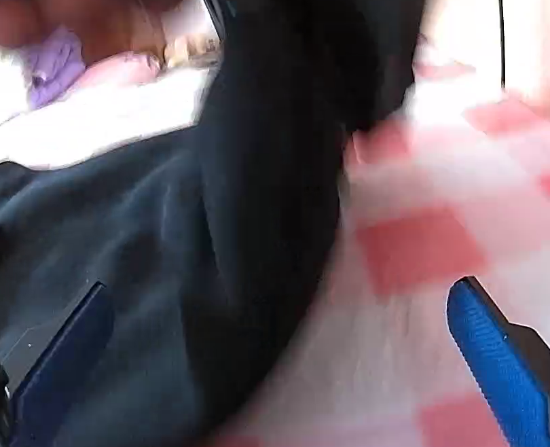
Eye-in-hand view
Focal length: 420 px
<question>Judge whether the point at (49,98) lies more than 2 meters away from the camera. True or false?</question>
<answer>false</answer>
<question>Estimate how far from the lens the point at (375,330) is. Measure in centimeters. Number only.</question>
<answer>17.2</answer>
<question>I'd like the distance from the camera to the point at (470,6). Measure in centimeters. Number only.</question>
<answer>32.3</answer>
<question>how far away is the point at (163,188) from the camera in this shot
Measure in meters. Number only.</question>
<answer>0.261</answer>
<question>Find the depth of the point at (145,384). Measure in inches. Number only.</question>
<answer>6.2</answer>
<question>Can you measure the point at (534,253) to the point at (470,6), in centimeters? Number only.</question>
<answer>26.7</answer>
